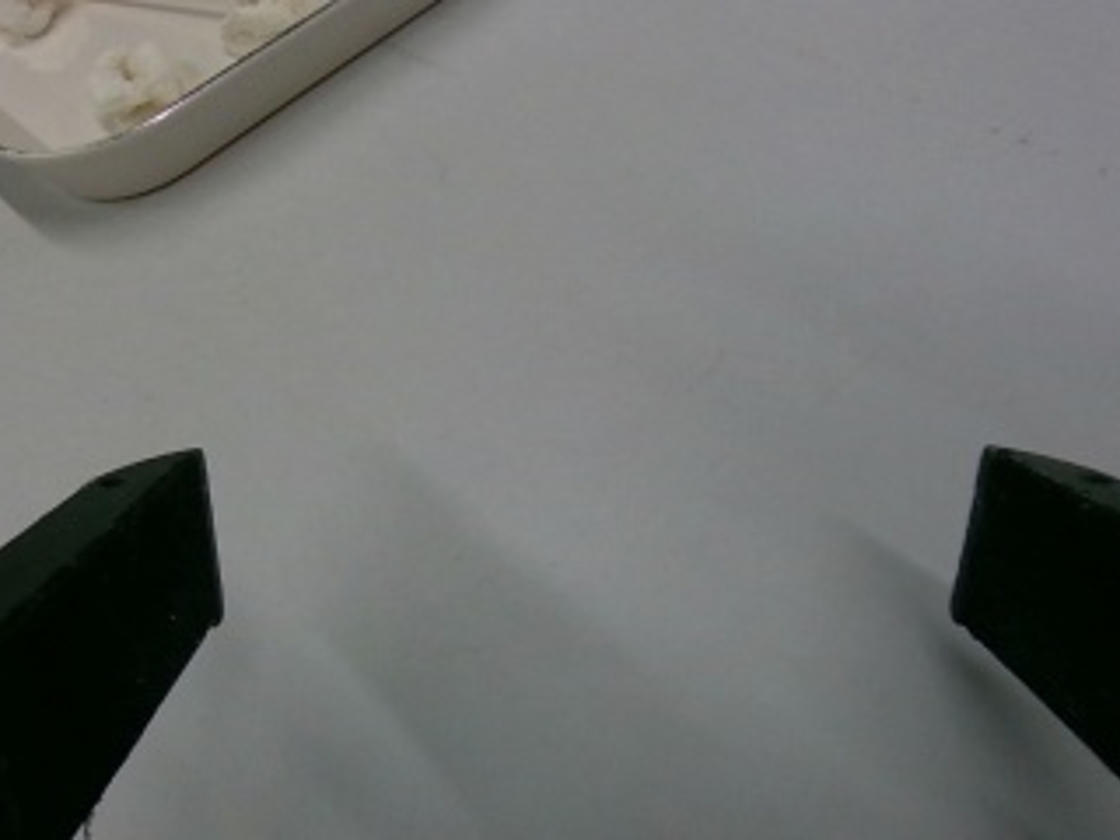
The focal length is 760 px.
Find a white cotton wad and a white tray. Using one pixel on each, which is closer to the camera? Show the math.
White cotton wad: at (134, 82), depth ≈ 18.9 cm
White tray: at (5, 82), depth ≈ 21.6 cm
Depths: 18.9 < 21.6
Closer to the camera: white cotton wad
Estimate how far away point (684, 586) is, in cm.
10.9
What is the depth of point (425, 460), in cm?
12.6
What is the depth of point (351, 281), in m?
0.15
